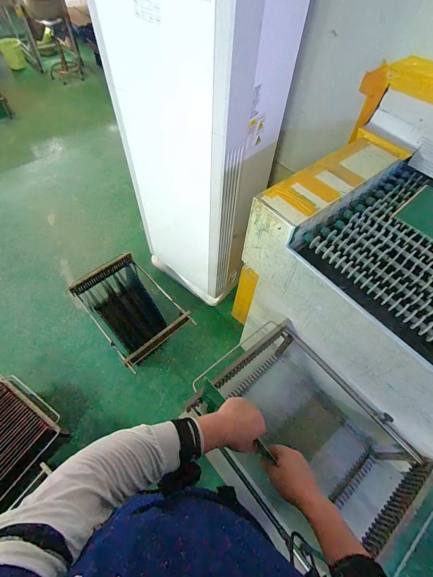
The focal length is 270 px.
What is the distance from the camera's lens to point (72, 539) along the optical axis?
271 millimetres

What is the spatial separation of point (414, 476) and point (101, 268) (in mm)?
1677

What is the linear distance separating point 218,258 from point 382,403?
90.4cm

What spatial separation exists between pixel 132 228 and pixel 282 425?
1741 mm

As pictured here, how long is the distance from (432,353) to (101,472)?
710 mm

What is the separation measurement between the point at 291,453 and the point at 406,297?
0.46 metres

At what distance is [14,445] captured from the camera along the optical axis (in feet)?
3.85

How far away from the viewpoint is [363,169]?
81.6cm

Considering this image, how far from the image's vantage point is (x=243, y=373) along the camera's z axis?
104.3 centimetres

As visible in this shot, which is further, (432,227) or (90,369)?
(90,369)

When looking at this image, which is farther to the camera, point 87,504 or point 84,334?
point 84,334

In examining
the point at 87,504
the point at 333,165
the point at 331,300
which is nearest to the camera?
the point at 87,504

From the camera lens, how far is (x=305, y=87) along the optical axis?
1054mm

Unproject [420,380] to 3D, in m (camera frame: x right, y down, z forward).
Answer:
(0.460, 0.208, 0.617)

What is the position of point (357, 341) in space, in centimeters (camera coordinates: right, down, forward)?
(36.2, 13.6, 70.3)

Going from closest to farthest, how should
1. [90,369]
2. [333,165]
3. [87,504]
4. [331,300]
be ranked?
[87,504] < [331,300] < [333,165] < [90,369]

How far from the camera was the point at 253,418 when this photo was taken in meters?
0.55

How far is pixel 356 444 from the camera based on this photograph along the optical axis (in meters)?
0.94

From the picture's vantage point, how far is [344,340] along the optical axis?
29.45 inches

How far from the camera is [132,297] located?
5.627 ft

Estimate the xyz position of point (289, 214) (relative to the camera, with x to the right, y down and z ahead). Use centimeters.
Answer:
(18.6, -18.8, 69.4)

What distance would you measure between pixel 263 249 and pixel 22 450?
1297mm

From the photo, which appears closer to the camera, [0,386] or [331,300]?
[331,300]
